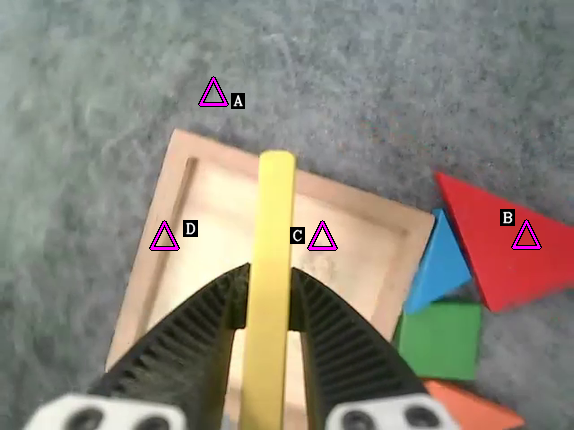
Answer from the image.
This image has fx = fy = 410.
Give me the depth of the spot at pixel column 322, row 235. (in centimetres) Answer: 19.0 centimetres, roughly.
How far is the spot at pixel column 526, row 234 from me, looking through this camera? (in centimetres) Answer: Around 18.1 centimetres.
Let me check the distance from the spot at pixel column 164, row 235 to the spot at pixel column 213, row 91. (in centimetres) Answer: 7.0 centimetres
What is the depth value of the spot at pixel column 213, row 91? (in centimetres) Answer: The depth is 18.9 centimetres.
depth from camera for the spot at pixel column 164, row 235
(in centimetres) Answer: It's roughly 18.7 centimetres from the lens.
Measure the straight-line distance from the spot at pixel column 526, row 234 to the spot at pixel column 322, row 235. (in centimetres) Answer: My estimate is 9.0 centimetres.
